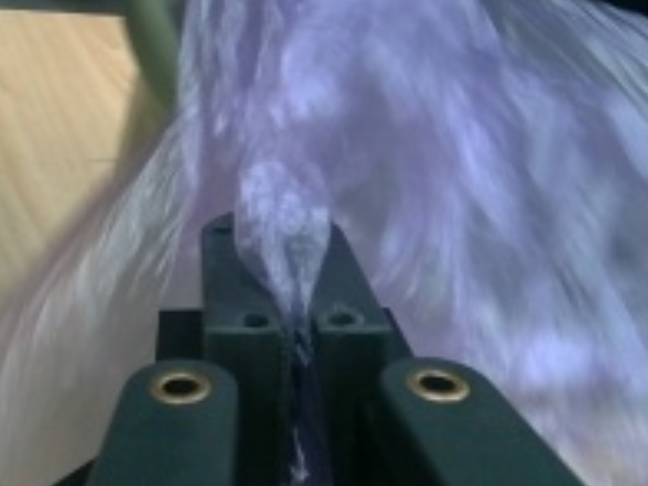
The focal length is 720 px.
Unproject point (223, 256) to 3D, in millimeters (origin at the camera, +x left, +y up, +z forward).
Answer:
(14, -2, 95)

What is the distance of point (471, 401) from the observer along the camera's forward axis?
0.070 meters

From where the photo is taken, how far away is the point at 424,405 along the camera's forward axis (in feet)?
0.227

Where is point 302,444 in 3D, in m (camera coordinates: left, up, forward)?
(0.003, -0.023, 0.083)

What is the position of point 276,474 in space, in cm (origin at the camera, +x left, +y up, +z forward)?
(0.6, -2.5, 8.0)

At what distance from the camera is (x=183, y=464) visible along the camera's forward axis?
58 mm

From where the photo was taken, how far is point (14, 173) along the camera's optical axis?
0.374 meters

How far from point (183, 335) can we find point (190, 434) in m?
0.024

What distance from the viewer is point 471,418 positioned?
0.221 feet

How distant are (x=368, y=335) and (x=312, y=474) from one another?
17 millimetres

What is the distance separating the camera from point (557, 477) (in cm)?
6.1

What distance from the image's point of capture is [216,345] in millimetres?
79

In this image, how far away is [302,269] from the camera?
3.62 inches

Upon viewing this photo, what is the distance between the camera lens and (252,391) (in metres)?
0.080

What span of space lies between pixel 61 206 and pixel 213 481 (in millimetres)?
346
